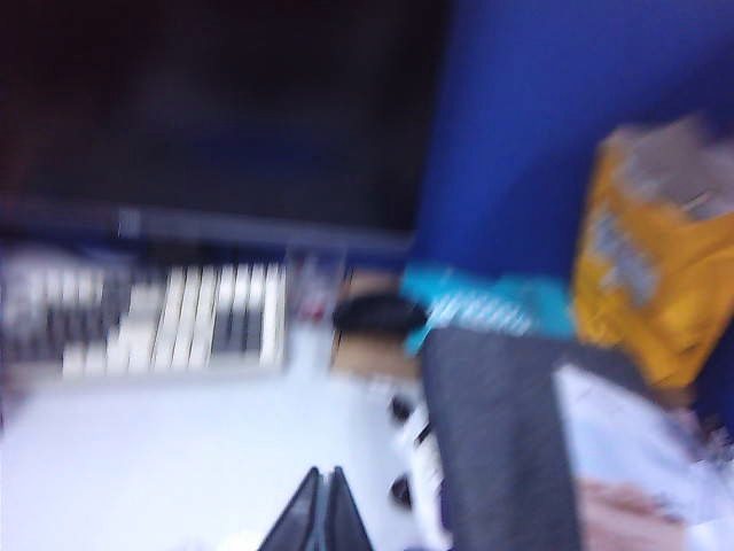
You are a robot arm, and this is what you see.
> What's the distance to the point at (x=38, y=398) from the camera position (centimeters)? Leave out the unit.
60.0
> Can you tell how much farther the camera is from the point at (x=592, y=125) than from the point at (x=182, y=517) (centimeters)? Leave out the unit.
9.5
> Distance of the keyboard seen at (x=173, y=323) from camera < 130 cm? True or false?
True.
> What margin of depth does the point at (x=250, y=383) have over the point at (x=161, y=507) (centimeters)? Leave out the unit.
12.4
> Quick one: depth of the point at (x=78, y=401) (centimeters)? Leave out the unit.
60.1
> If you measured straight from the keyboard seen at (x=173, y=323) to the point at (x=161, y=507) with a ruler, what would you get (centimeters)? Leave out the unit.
21.5
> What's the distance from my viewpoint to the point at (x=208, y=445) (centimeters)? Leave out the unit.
57.0
